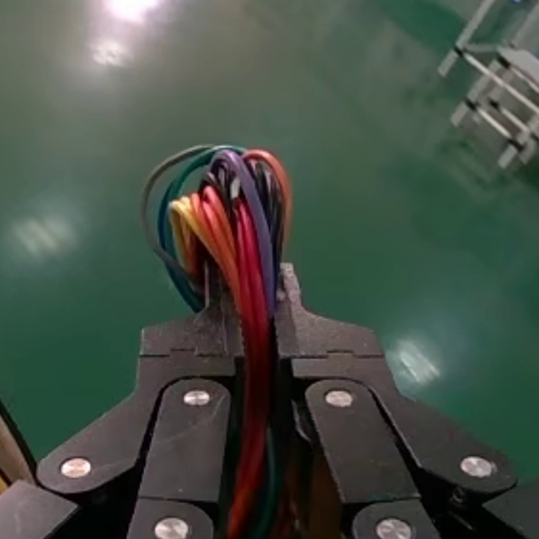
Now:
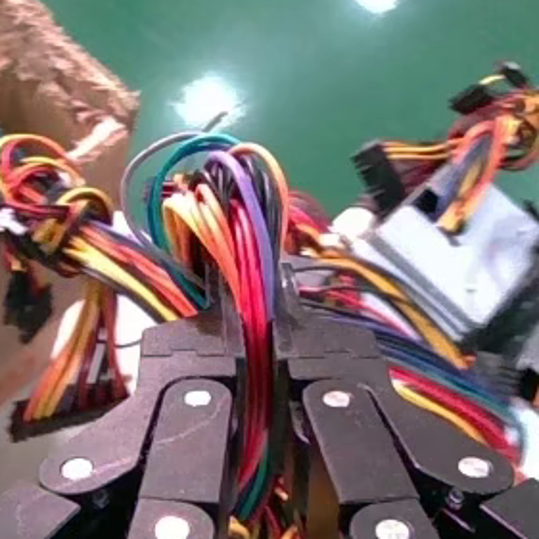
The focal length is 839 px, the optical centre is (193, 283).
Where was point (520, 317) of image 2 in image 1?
out of view
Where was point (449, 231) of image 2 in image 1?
out of view
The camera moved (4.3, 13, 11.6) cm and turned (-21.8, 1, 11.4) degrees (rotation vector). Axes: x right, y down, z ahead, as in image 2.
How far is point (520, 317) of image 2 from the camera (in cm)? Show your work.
In image 1: out of view, so can't triangulate
Estimated depth ~ 38.6 cm
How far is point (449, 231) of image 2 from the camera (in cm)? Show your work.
In image 1: out of view, so can't triangulate
Estimated depth ~ 39.2 cm
